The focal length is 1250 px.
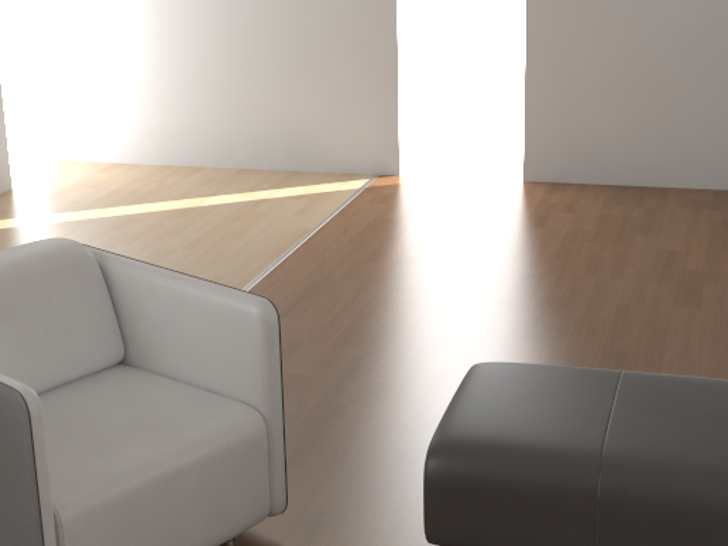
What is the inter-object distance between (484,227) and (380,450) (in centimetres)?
245

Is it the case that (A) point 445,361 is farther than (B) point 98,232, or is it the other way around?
(B) point 98,232

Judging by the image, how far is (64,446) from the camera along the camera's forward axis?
2.99m

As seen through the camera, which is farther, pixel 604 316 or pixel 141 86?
pixel 141 86

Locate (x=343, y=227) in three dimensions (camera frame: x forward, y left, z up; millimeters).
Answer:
(6128, 102, 221)

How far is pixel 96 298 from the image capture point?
3.45 meters

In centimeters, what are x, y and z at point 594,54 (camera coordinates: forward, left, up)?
(662, -121, 115)

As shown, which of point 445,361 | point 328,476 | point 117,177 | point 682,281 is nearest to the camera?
point 328,476

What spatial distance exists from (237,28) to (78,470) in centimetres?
465

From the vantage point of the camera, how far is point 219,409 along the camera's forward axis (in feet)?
10.4

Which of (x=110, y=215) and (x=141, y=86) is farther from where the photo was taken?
(x=141, y=86)

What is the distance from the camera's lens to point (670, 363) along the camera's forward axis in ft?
14.5

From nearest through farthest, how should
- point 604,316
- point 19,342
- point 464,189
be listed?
point 19,342
point 604,316
point 464,189

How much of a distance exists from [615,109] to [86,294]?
3967 mm

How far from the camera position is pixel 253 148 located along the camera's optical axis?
24.0ft

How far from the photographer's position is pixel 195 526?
305 centimetres

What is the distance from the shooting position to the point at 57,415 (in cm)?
318

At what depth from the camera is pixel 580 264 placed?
549 cm

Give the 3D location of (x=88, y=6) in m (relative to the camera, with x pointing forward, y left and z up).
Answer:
(7.34, 1.64, 1.59)

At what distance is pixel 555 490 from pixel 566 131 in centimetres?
405

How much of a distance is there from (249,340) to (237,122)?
14.1 ft

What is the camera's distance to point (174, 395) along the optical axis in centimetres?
327

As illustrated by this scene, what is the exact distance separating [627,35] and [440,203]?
4.26ft
